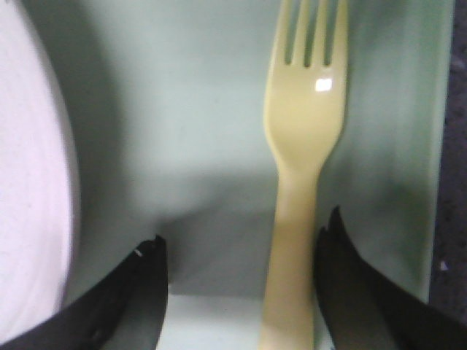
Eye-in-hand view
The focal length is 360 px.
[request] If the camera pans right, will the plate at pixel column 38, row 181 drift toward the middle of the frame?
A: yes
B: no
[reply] B
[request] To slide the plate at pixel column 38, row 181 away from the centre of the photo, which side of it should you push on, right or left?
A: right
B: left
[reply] A
